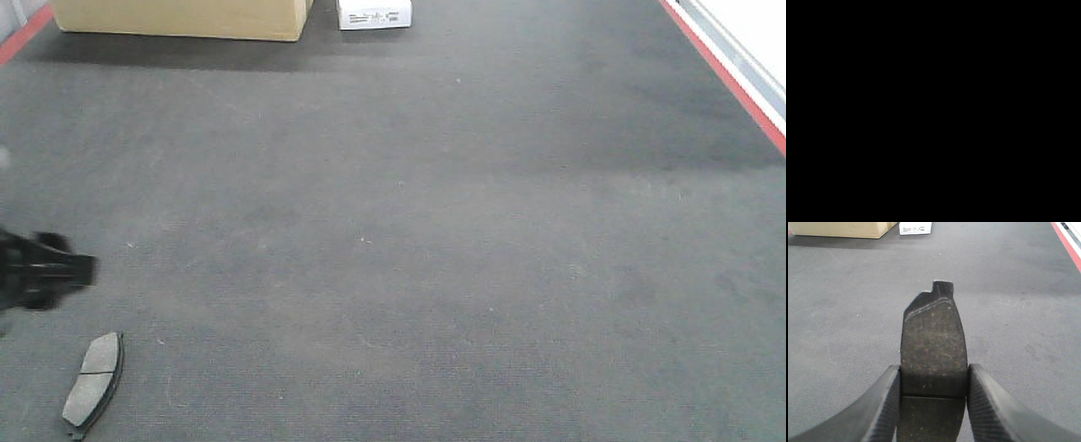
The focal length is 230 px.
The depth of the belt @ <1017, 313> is 56 centimetres.
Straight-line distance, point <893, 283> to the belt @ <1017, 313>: 38 centimetres.
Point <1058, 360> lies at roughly 44 centimetres from the camera.
